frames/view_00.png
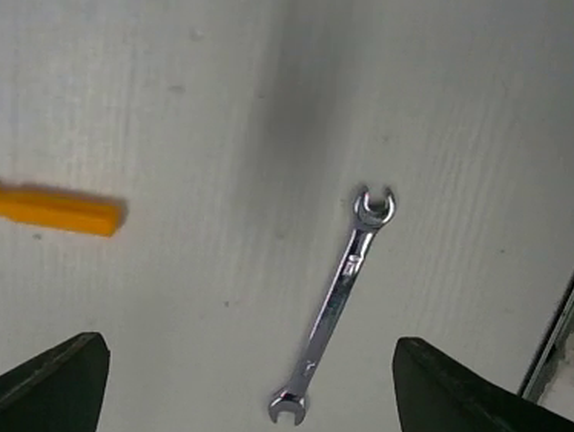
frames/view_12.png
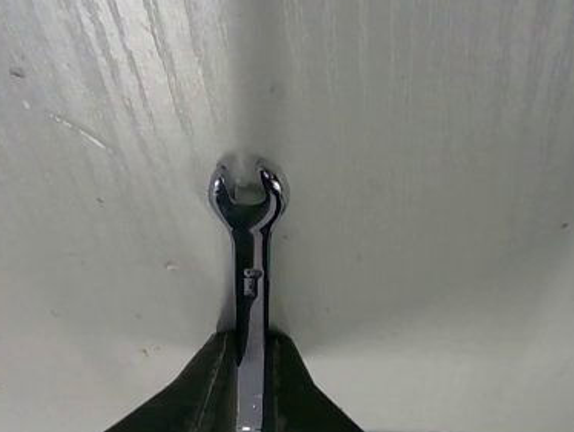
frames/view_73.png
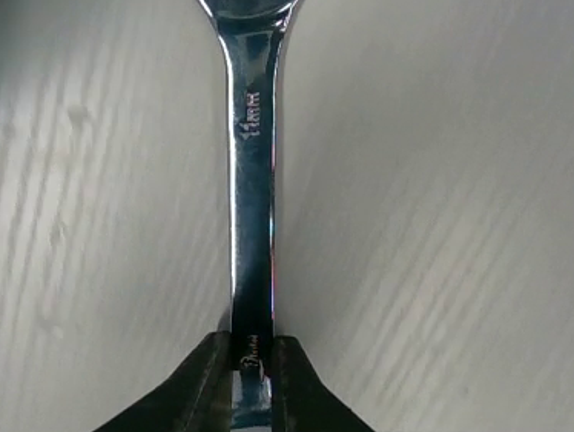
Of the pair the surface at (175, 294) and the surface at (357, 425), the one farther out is the surface at (175, 294).
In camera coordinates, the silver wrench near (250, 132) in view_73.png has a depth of 12.7 centimetres.
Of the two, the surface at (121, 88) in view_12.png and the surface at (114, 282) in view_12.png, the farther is the surface at (114, 282) in view_12.png.
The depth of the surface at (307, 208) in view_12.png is 11.3 centimetres.
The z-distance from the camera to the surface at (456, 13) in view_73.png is 12.1 centimetres.
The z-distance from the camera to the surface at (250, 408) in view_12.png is 15.9 centimetres.
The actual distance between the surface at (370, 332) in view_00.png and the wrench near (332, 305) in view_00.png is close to 2.0 centimetres.
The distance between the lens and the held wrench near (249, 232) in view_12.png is 11.6 centimetres.
